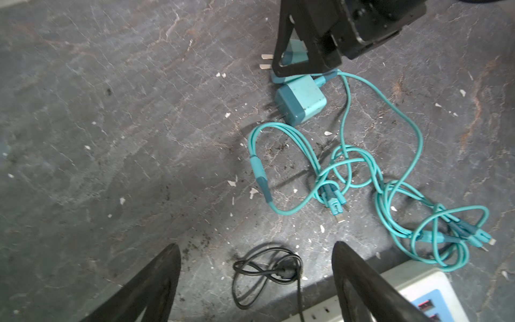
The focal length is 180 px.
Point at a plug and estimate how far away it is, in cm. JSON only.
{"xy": [333, 198], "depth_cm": 17.8}
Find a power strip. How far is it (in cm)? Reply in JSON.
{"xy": [419, 281], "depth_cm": 15.5}
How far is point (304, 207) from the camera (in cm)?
19.3
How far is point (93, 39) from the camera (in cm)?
22.9
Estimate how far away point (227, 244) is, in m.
0.178
